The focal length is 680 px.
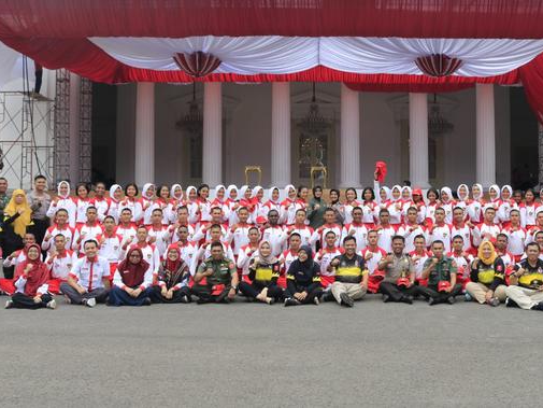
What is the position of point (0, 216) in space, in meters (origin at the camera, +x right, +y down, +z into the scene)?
(-4.28, 0.20, 11.07)

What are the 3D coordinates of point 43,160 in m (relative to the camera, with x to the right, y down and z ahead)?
(-6.36, -1.20, 19.47)

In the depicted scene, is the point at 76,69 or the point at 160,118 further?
the point at 160,118

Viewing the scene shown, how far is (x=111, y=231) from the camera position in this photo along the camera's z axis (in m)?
9.99

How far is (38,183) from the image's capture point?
10869 millimetres

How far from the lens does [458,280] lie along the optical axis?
926 cm

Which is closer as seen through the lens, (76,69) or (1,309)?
(1,309)

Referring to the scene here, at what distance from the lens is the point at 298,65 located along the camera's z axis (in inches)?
600

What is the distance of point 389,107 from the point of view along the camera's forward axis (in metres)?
23.7

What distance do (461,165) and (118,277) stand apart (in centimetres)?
1731

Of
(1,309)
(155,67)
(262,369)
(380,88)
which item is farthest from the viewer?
(380,88)

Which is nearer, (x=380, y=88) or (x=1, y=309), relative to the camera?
(x=1, y=309)

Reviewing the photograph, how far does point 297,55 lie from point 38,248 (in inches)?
312

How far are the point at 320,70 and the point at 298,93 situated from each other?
6062 mm

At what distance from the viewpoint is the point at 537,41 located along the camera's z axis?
14036 millimetres

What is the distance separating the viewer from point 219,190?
11.3m

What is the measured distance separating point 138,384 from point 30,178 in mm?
15271

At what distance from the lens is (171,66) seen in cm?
1569

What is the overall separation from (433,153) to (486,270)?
50.5ft

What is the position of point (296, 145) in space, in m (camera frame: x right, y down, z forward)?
(0.85, -2.00, 23.56)

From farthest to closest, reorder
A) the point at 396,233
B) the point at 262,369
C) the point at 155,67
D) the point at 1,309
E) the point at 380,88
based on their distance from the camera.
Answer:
the point at 380,88 → the point at 155,67 → the point at 396,233 → the point at 1,309 → the point at 262,369

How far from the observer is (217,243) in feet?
29.9

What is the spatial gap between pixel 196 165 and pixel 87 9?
12.1 meters
